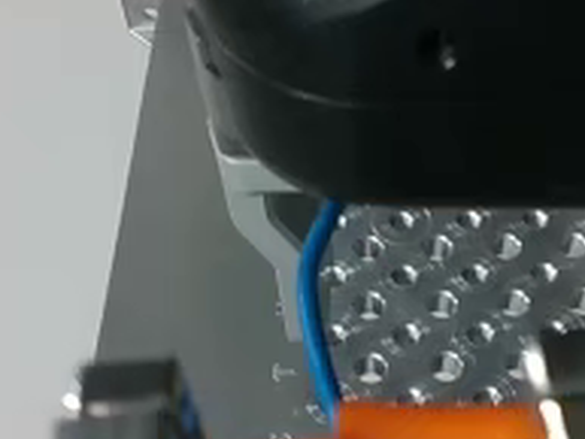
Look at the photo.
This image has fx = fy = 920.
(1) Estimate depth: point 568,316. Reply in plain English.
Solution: Measured from the camera, point 568,316 is 0.244 metres away.
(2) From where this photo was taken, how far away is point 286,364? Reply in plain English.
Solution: The camera sees point 286,364 at a depth of 0.243 metres.
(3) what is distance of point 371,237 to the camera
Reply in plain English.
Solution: The distance between the camera and point 371,237 comes out to 0.268 metres.
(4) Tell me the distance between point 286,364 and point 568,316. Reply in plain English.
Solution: The 3D distance between point 286,364 and point 568,316 comes to 0.078 metres.
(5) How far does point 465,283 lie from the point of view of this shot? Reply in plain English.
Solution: The camera sees point 465,283 at a depth of 0.255 metres.
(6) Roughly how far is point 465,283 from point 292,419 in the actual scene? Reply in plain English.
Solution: Point 292,419 lies at a distance from point 465,283 of about 0.063 metres.
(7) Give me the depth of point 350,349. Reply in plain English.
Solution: The camera is separated from point 350,349 by 0.244 metres.
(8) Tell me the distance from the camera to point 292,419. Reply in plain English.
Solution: Point 292,419 sits 0.232 metres from the camera.
